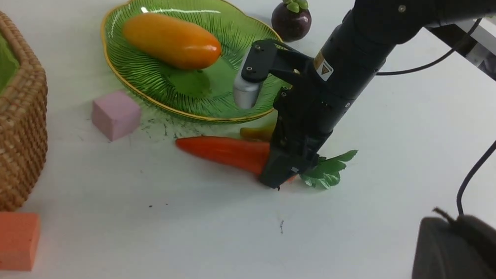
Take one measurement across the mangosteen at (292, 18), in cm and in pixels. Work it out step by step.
Real size ≈ 6.2 cm
Opposite edges: (279, 4), (307, 33)
Apparent size = sqrt((307 - 279)^2 + (33 - 4)^2) = 40 px
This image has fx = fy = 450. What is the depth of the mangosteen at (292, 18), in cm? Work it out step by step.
Depth = focal length * real size / apparent size = 450 * 6.2 / 40 = 69.8 cm
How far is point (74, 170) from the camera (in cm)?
44.3
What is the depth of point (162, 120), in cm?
52.5
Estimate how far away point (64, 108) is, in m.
0.491
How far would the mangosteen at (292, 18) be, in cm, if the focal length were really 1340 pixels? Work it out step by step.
Depth = focal length * real size / apparent size = 1340 * 6.2 / 40 = 207.7 cm
